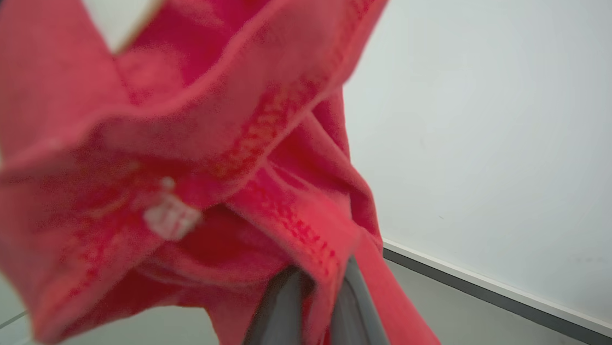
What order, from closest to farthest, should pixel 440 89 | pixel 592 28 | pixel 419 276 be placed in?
pixel 592 28 → pixel 440 89 → pixel 419 276

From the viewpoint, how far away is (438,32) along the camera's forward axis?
1.715ft

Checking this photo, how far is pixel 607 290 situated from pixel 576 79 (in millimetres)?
425

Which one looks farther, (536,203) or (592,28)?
(536,203)

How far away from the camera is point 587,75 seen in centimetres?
39.7

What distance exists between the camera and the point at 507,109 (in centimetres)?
48.5

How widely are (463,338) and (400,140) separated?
47.3 cm

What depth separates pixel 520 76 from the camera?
457mm

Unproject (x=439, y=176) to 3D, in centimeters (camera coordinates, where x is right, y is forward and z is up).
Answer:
(31.1, 61.2, -0.8)

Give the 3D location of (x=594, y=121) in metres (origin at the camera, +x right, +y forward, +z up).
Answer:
(0.476, 0.407, 0.088)

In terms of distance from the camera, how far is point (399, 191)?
2.275ft

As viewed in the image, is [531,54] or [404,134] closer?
[531,54]

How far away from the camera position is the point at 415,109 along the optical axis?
1.962ft

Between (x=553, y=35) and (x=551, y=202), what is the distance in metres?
0.297

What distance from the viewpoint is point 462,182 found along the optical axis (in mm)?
582

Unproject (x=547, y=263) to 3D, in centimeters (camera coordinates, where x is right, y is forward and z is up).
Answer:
(51.9, 51.6, -19.1)

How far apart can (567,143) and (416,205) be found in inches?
12.75

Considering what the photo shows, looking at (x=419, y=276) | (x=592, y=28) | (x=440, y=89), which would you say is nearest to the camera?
(x=592, y=28)

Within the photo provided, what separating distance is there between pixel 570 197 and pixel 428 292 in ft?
1.232

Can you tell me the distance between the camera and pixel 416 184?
0.656 metres

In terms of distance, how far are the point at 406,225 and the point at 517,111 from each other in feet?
1.209

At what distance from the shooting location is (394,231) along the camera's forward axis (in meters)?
0.747

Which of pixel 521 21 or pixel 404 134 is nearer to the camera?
pixel 521 21
